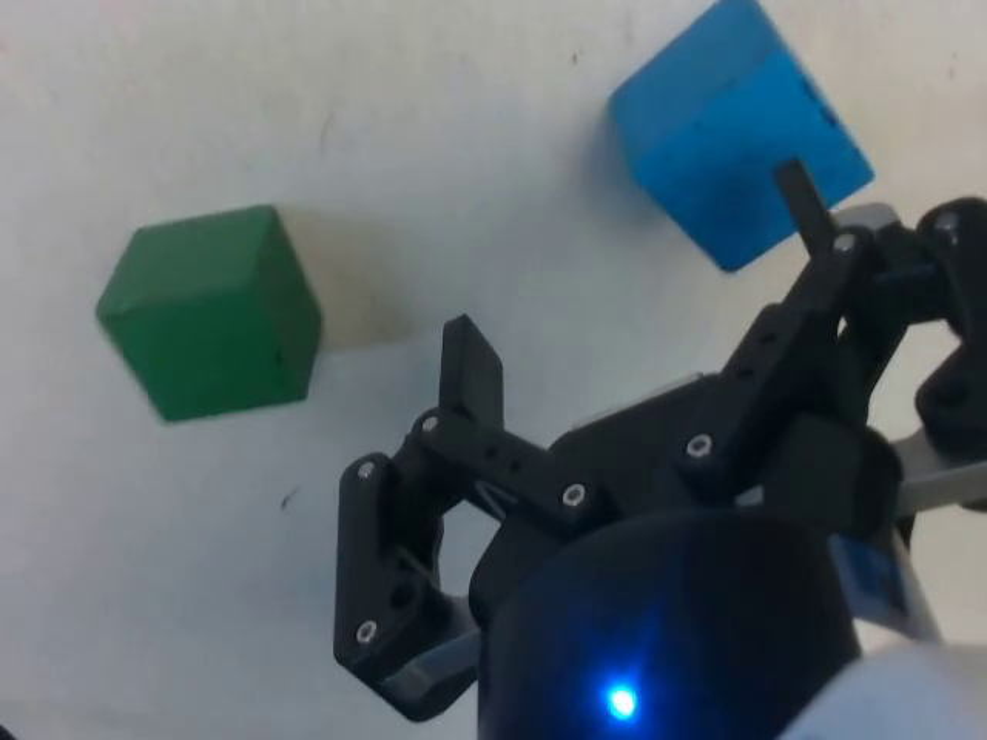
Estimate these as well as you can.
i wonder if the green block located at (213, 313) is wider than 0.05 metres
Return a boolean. true
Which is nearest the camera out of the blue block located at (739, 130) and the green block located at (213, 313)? the blue block
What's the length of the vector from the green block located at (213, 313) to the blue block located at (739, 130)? approximately 16.0 centimetres
